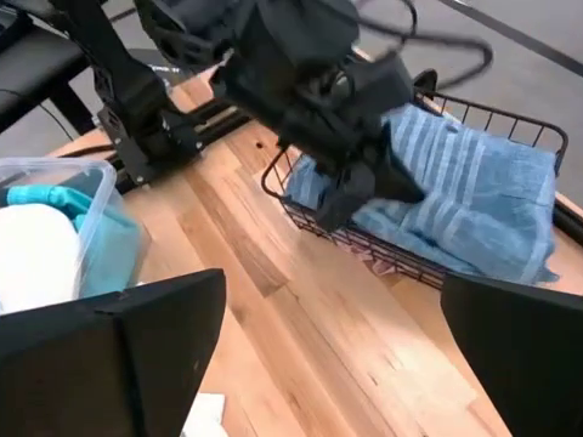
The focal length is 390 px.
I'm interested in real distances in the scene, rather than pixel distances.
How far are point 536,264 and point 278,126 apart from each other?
0.267 m

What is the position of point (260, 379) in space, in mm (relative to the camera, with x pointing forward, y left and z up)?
(457, 36, -187)

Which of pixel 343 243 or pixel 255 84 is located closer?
pixel 255 84

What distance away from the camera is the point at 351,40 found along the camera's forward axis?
0.843ft

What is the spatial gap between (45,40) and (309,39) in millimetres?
795

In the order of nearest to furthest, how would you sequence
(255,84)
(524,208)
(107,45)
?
(255,84) < (524,208) < (107,45)

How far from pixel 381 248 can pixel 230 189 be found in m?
0.268

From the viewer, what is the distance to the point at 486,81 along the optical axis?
1795 mm

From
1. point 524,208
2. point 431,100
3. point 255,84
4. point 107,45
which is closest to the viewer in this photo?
point 255,84

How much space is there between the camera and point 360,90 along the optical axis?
12.05 inches

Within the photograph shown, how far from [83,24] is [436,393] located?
0.565 metres

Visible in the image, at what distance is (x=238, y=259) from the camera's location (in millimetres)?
546

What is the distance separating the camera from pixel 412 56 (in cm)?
188.7

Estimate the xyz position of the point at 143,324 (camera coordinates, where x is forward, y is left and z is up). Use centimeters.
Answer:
(6.8, 2.5, -1.8)

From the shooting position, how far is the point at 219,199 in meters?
0.606

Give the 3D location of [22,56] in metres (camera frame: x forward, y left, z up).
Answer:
(0.784, 0.534, 0.322)

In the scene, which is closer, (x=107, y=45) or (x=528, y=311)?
(x=528, y=311)

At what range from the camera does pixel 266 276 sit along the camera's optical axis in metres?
0.526

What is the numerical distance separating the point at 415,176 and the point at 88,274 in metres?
0.389

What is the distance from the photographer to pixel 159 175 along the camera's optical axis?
63.8cm

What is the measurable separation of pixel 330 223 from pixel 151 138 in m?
0.391

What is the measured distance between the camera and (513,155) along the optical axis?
404 mm

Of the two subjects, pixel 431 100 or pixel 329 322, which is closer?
pixel 329 322
